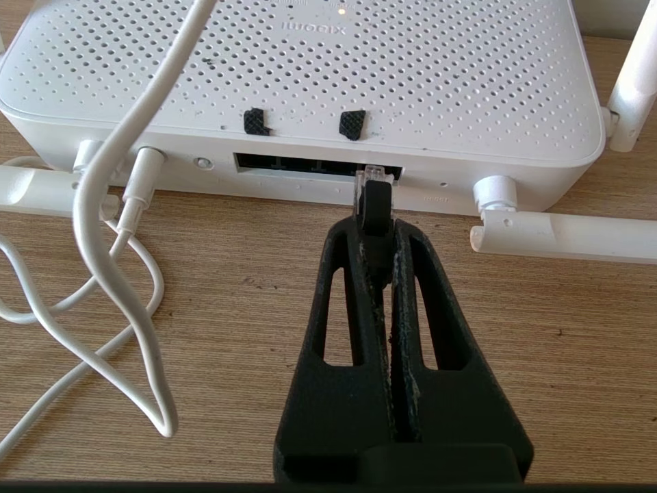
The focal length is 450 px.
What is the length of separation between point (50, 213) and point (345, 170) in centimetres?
10.8

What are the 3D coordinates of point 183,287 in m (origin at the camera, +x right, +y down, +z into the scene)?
(-0.057, 0.016, 0.176)

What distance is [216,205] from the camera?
19.4 cm

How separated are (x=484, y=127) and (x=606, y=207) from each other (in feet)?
0.265

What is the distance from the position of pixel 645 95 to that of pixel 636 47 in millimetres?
19

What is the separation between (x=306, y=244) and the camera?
0.185 metres

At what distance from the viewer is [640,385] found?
0.525 ft

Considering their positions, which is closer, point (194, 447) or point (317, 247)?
point (194, 447)

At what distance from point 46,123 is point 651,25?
224mm

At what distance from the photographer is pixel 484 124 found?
16.4 cm

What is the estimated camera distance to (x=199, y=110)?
16.5 cm

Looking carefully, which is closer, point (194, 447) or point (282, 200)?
point (194, 447)

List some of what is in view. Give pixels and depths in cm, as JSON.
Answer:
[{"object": "router", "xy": [309, 68], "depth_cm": 17.6}]

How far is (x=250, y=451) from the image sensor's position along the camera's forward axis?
0.149 m

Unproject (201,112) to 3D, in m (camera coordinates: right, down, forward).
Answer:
(-0.047, -0.049, 0.166)

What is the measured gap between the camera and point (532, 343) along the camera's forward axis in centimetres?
16.8

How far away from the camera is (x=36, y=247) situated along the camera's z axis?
0.596 feet
